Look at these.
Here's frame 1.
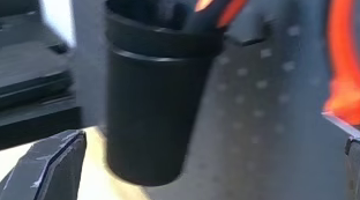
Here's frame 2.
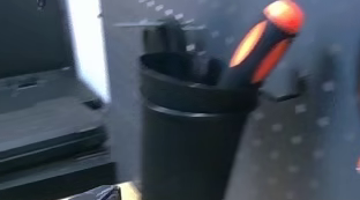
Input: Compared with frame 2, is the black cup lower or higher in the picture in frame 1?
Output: Higher
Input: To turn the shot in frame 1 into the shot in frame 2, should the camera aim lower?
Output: No
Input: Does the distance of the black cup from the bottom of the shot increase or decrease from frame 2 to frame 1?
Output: Increase
